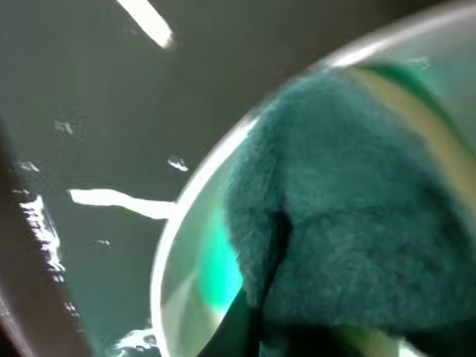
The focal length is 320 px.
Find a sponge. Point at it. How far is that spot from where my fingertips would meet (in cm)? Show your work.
Where the fingertips would meet: pixel (274, 293), depth ~ 9.5 cm
Sponge: pixel (368, 229), depth ~ 6.6 cm
Ahead = object depth - fingertip depth = 6.6 - 9.5 = -2.9 cm
Right of the fingertips ~ 2.0 cm
Down from the fingertips ~ -2.4 cm
Total distance = sqrt(ahead**2 + right**2 + down**2) = sqrt((-2.9)**2 + 2.0**2 + (-2.4)**2) = 4.3 cm
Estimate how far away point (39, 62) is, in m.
0.082
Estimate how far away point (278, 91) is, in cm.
7.7
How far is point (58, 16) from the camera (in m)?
0.076
